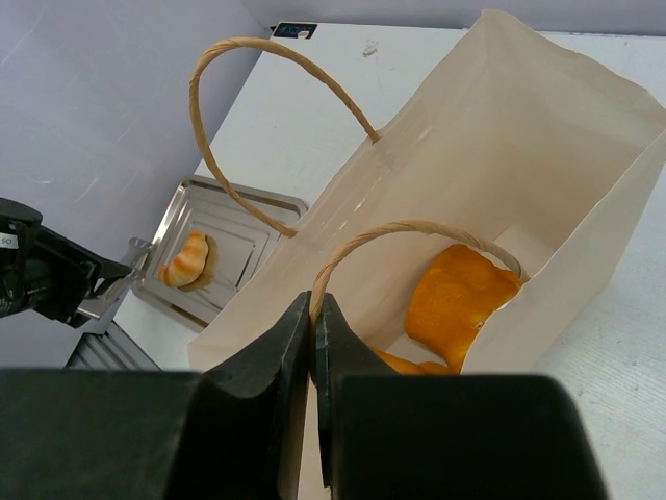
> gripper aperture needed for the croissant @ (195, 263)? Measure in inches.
About 2.8 inches.
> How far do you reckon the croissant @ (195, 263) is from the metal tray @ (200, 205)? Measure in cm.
About 13.5 centimetres.
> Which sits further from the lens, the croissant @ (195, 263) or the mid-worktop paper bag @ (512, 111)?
The croissant.
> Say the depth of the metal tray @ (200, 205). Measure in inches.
About 30.7 inches.
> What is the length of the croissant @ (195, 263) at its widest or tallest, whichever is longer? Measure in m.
About 0.104 metres.
